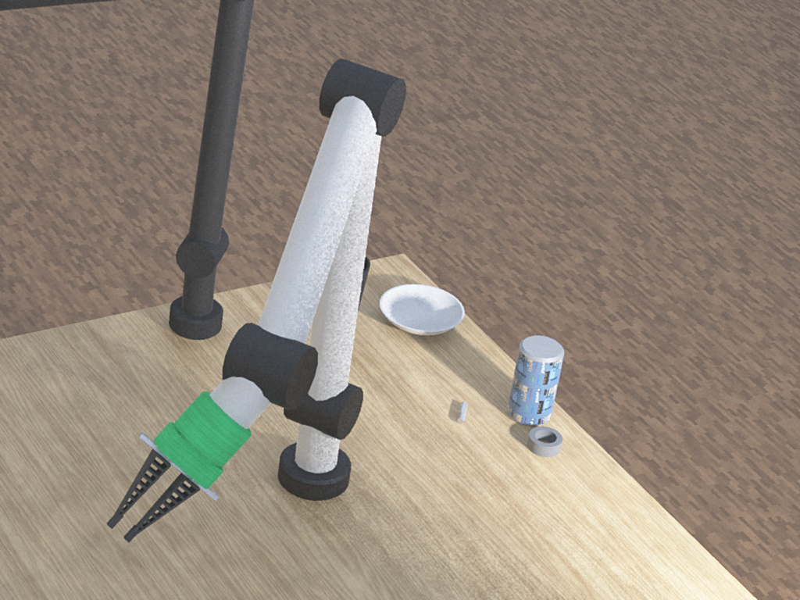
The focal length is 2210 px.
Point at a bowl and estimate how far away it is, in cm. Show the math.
Position in the image: (422, 308)
Opposite edges: (381, 309), (463, 309)
Size in the image = 463 - 381 = 82 px
Real size: about 12.8 cm
Depth = focal length * real size / size in the image = 2210 * 12.8 / 82 = 345.0 cm
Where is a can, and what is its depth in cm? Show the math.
Position in the image: (535, 380)
Opposite edges: (526, 425), (544, 336)
Size in the image = sqrt((544 - 526)^2 + (425 - 336)^2) = 91 px
Real size: about 13.4 cm
Depth = focal length * real size / size in the image = 2210 * 13.4 / 91 = 325.4 cm
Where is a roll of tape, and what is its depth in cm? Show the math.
Position in the image: (544, 447)
Opposite edges: (527, 441), (562, 441)
Size in the image = 562 - 527 = 35 px
Real size: about 5.0 cm
Depth = focal length * real size / size in the image = 2210 * 5.0 / 35 = 315.7 cm
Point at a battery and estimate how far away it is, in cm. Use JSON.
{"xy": [462, 412], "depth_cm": 322.5}
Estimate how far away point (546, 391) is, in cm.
320.1
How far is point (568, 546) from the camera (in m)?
3.013
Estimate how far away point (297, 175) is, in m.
5.557
